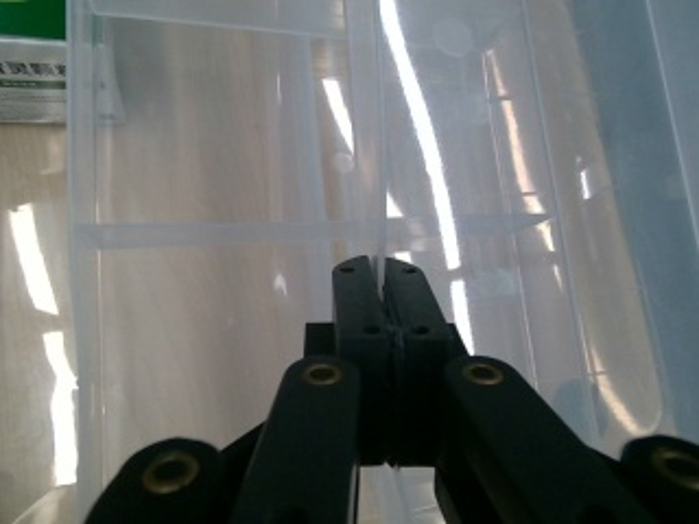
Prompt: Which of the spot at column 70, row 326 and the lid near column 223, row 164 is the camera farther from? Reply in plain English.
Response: Between the spot at column 70, row 326 and the lid near column 223, row 164, the one lying at greater depth is the lid near column 223, row 164.

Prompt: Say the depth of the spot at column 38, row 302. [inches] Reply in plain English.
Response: The range from the camera to the spot at column 38, row 302 is 9.7 inches.

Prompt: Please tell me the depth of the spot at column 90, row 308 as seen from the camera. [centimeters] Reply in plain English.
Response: The camera sees the spot at column 90, row 308 at a depth of 25.4 centimeters.

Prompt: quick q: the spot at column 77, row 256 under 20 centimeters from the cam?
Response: No.

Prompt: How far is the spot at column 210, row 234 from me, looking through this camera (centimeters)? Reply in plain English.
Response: The camera is separated from the spot at column 210, row 234 by 28.1 centimeters.

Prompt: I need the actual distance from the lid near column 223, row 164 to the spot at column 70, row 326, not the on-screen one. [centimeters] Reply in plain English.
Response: Straight-line distance, the lid near column 223, row 164 to the spot at column 70, row 326: 12.6 centimeters.

